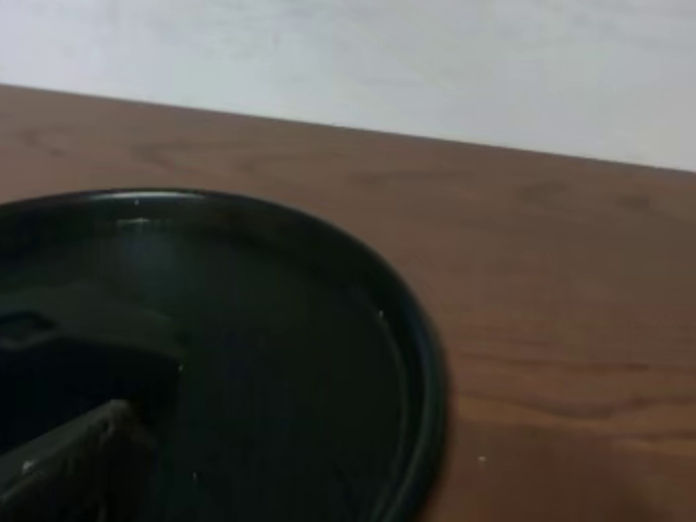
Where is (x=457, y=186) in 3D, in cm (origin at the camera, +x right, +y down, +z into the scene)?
(9.2, -6.2, 52.5)

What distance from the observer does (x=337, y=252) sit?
1.382 ft

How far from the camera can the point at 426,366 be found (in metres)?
0.328

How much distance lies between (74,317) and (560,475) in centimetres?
28.0

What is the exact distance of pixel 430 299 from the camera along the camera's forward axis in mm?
400

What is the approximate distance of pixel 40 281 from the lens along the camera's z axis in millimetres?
421

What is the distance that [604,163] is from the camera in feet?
1.838

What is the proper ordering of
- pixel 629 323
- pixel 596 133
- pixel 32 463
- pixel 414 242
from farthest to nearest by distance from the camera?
pixel 596 133 > pixel 414 242 > pixel 629 323 > pixel 32 463

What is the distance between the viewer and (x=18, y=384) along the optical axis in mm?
351

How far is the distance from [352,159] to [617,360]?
304mm

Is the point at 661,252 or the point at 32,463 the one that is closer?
the point at 32,463

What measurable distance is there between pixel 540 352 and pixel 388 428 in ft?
0.336

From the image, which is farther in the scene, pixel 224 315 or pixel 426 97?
pixel 426 97

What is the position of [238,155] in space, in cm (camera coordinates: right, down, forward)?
(-9.2, -9.3, 57.7)

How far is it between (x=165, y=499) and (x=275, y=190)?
0.911 feet

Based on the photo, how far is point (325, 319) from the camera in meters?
0.384

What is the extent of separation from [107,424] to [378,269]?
1.009 ft

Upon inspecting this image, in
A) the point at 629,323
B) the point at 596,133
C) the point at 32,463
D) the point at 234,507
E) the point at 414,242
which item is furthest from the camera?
the point at 596,133

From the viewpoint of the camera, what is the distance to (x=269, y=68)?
61.0 cm

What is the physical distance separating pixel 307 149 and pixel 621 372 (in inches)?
13.71

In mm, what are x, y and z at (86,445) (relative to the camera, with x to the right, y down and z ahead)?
(-33, 23, 89)

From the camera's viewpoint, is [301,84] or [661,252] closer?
[661,252]

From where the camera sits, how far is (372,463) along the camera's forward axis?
0.979 feet
